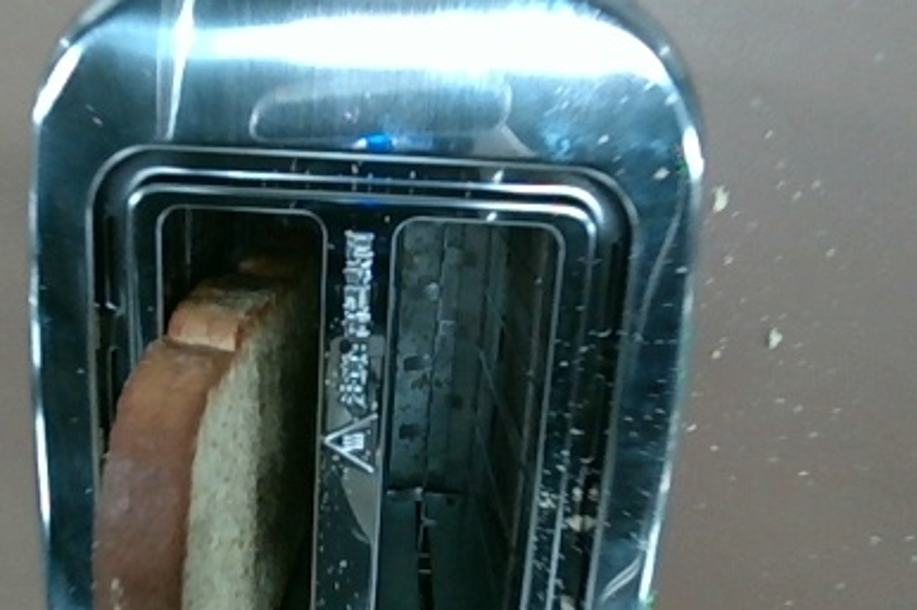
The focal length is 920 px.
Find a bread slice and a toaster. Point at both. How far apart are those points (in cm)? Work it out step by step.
Bread slice: at (203, 509), depth: about 18.7 cm
Toaster: at (466, 124), depth: about 19.2 cm
Offset across the image: about 9.6 cm
Depth offset = 19.2 - 18.7 = 0.5 cm
Total distance = sqrt(offset across the image^2 + depth offset^2) = sqrt(9.6^2 + 0.5^2) = 9.6 cm
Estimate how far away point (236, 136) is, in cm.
19.5
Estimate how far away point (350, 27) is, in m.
0.188
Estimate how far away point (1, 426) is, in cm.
41.4
